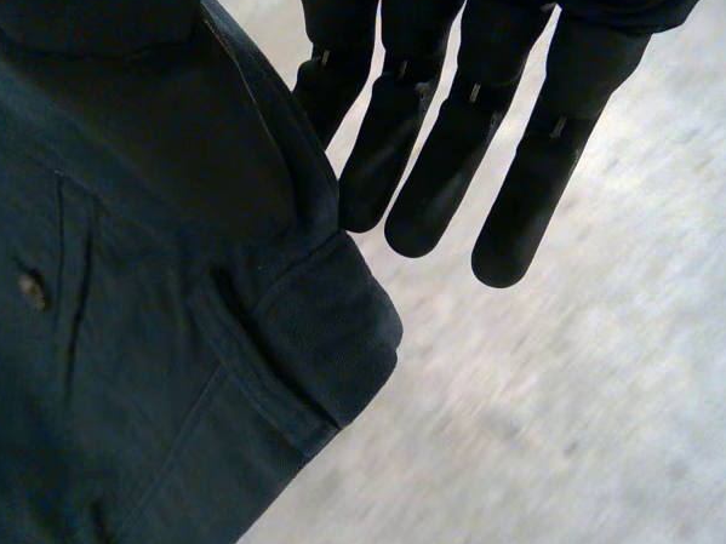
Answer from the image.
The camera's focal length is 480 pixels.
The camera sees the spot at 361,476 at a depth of 49.1 centimeters.
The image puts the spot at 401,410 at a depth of 51.4 centimeters.
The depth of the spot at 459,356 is 53.0 centimeters.
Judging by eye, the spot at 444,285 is 55.6 centimeters from the camera.
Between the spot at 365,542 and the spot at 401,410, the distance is 13.2 centimeters.
